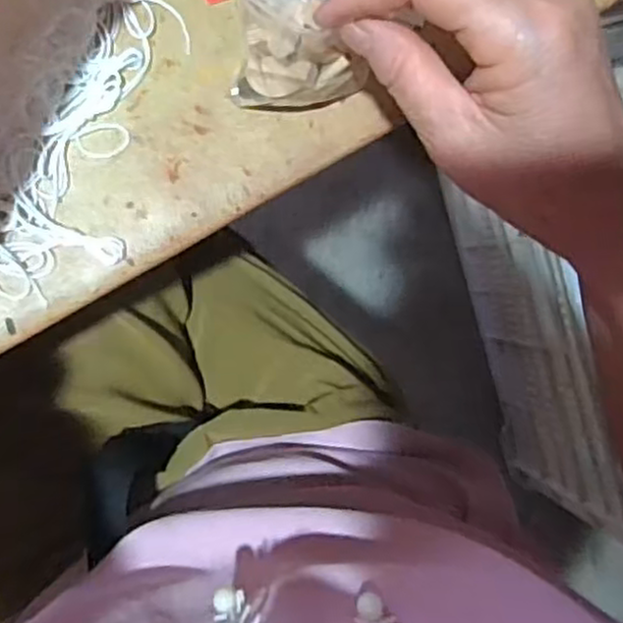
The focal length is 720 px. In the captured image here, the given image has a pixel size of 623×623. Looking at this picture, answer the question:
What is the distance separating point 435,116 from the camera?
9.55 inches

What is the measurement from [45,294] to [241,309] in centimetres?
21.9

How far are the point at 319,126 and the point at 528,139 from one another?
131 mm

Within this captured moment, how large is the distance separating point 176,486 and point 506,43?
336 mm

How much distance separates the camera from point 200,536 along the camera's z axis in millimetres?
375

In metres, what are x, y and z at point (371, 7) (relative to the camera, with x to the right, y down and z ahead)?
(0.021, -0.104, 0.234)

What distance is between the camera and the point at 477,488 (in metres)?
0.503

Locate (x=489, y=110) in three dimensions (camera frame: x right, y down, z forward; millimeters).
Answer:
(57, -66, 232)

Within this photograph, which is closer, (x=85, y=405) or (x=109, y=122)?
(x=109, y=122)

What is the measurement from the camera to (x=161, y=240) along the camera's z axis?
12.96 inches

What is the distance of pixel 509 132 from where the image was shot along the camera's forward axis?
0.760 feet

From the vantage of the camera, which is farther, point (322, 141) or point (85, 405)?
point (85, 405)

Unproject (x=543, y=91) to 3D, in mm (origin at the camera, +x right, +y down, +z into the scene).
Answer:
(70, -67, 218)

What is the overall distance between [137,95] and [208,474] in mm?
242

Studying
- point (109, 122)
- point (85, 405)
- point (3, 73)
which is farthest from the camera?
point (85, 405)

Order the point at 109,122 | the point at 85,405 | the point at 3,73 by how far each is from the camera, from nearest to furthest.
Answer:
the point at 3,73
the point at 109,122
the point at 85,405

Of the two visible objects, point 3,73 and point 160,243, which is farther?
point 160,243

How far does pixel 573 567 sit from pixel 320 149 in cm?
96.9

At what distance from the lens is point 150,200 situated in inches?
12.84

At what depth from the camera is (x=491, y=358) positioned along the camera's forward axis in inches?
45.63

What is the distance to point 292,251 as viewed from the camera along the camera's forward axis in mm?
1130

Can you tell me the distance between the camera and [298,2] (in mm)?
273

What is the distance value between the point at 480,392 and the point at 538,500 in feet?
0.546
